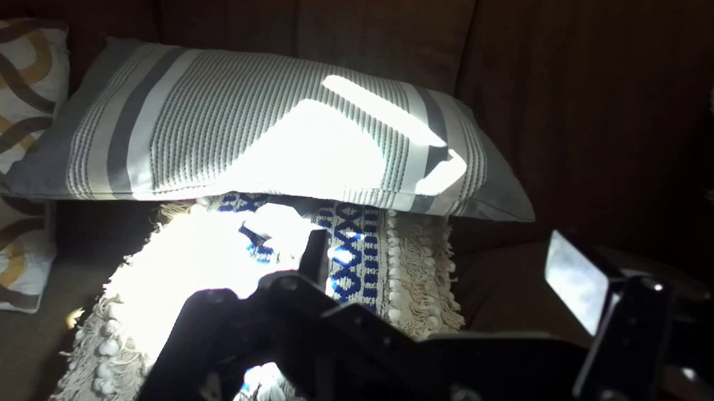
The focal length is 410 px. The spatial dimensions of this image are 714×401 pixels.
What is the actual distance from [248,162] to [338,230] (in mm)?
161

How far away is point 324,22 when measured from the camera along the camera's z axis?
26.96 inches

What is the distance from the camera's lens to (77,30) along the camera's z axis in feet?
2.203

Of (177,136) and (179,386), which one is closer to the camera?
(179,386)

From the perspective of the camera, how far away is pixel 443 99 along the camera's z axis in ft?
1.996

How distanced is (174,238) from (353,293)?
0.791 feet

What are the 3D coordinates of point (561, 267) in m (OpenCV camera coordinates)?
(0.074, 0.024, 0.149)

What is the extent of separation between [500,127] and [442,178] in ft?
1.123

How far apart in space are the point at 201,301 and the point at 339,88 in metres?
0.479

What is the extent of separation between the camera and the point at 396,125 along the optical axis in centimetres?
50.6

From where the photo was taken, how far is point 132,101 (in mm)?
525

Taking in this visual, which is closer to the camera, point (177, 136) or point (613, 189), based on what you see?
point (177, 136)

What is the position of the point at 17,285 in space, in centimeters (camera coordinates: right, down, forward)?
(-50.9, 12.5, 61.1)

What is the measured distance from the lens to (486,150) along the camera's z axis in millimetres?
515

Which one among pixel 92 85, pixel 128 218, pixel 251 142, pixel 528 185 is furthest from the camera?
pixel 528 185

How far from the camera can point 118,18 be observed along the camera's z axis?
0.669 m

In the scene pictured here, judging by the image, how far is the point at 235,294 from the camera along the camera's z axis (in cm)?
11.1

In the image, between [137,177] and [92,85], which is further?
[92,85]

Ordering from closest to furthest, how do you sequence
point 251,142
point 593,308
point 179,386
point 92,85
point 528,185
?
point 179,386 < point 593,308 < point 251,142 < point 92,85 < point 528,185

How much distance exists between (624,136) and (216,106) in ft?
2.384

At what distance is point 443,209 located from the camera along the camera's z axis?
0.512 meters

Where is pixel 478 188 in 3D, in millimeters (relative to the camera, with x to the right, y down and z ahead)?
(143, -16, 488)

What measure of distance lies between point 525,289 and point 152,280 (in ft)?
1.984
